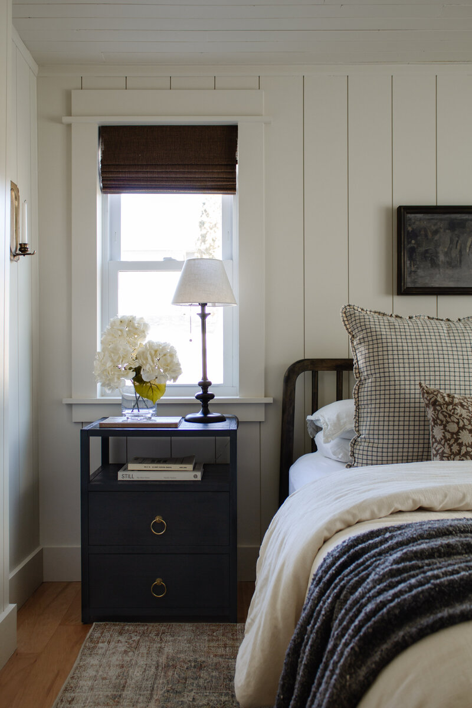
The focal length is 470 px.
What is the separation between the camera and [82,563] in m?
1.84

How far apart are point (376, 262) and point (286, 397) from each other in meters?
0.80

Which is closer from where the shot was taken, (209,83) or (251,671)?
(251,671)

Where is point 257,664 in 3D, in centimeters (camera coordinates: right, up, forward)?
(5, -73, 110)

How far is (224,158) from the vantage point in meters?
2.30

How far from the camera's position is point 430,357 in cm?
169

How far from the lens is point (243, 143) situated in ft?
7.47

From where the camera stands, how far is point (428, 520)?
1006 millimetres

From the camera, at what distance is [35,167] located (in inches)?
89.2

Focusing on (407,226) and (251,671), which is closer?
(251,671)

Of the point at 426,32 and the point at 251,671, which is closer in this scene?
the point at 251,671

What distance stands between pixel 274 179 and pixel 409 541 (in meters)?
1.86

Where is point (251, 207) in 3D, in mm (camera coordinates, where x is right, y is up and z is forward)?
(76, 709, 2275)

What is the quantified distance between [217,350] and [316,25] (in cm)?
150

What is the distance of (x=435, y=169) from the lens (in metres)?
2.29

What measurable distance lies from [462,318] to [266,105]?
1.37 m

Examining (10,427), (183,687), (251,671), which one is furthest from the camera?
(10,427)

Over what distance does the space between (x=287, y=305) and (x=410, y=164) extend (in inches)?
35.7

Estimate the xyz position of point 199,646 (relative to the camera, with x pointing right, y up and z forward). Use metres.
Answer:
(-0.13, -1.05, 1.68)

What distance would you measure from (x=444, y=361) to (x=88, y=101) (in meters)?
2.01

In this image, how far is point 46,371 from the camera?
7.53ft

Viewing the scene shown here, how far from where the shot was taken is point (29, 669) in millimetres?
1572

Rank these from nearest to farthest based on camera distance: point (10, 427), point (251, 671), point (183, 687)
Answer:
point (251, 671), point (183, 687), point (10, 427)
